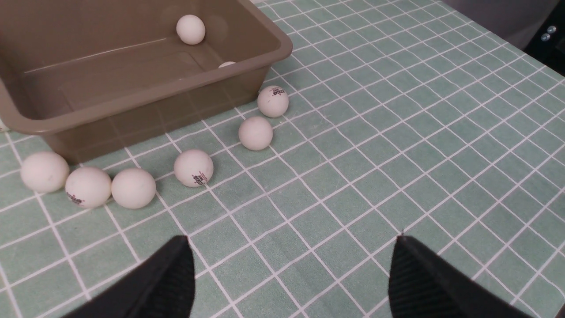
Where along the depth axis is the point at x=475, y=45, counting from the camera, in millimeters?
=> 750 millimeters.
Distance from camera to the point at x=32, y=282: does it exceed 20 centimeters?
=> Yes.
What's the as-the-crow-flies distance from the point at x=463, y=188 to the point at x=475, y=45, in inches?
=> 15.0 inches.
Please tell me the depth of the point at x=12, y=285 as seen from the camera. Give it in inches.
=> 13.2 inches.
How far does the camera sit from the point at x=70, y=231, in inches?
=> 14.8 inches.
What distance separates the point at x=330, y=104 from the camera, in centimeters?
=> 56.3 centimeters.
